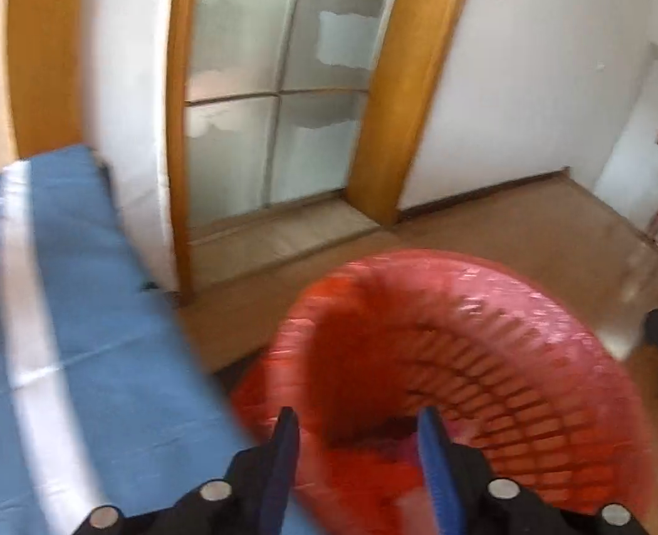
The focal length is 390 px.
Q1. Find the depth of the blue striped bench @ 68,392.
A1. 15.8 centimetres from the camera.

Q2. Measure the straight-line distance from the red basket @ 569,367 to the blue striped bench @ 68,392.
A2. It comes to 37.2 centimetres.

Q3. The surface at 73,323 and the surface at 308,197: distance?
A3. Estimated: 160.7 centimetres.

